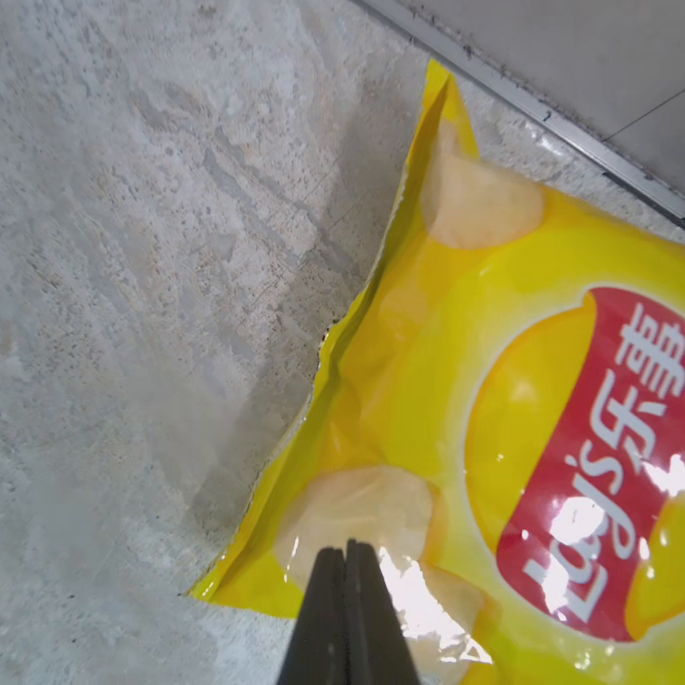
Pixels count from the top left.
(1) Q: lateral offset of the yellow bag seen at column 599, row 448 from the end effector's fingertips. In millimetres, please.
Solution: Estimate: 61 millimetres to the right.
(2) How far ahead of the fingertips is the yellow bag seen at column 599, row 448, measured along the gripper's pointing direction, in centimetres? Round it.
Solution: 2 centimetres in the pointing direction.
